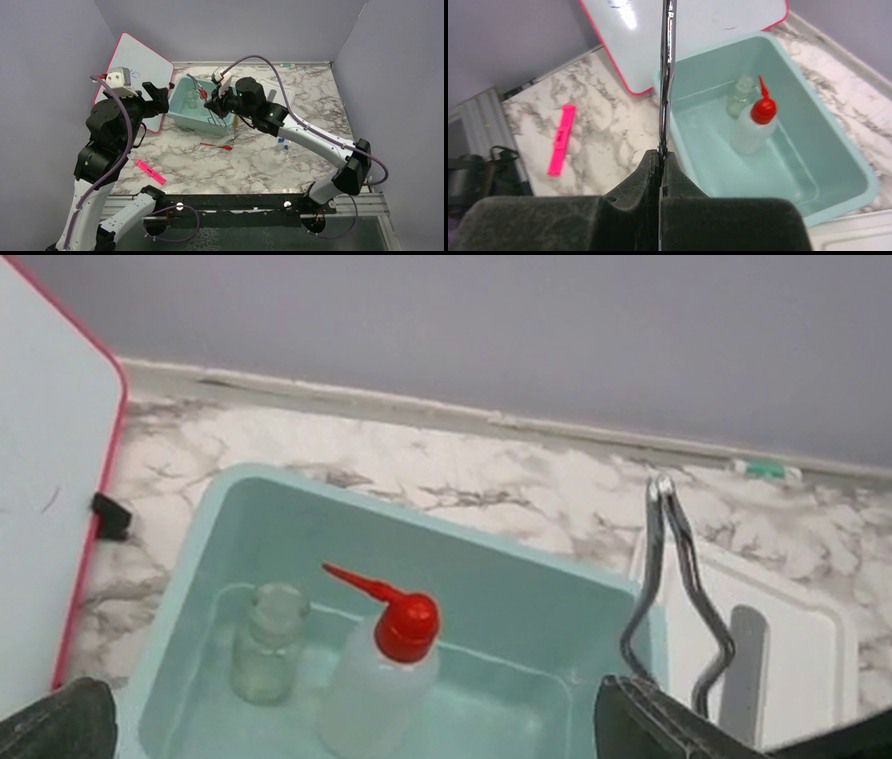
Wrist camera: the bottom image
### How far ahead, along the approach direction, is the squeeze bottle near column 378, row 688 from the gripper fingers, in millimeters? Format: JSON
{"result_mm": 218}

